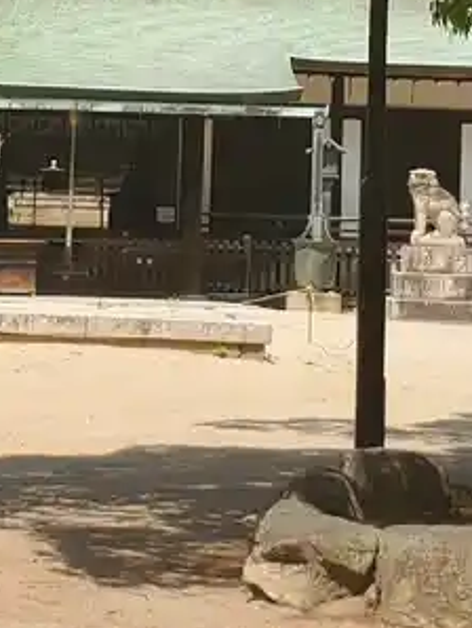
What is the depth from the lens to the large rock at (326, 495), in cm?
821.9
